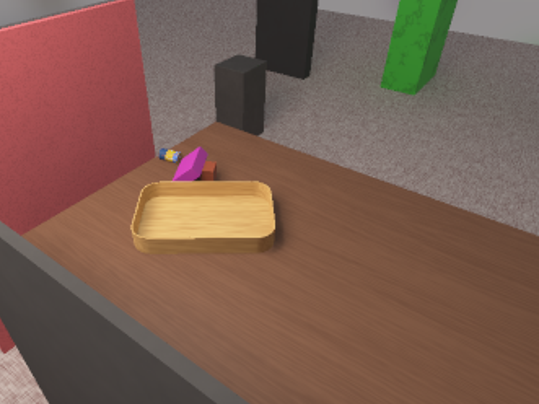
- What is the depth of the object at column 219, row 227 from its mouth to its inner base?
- Approximately 0.043 m
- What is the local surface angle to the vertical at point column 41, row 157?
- Approximately 0°
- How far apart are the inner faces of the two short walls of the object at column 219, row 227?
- Approximately 0.309 m
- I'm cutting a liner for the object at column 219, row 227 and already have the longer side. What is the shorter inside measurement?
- Approximately 0.202 m
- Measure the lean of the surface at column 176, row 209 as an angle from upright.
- Approximately 90°
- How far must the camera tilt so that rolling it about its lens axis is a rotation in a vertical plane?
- Approximately 37°
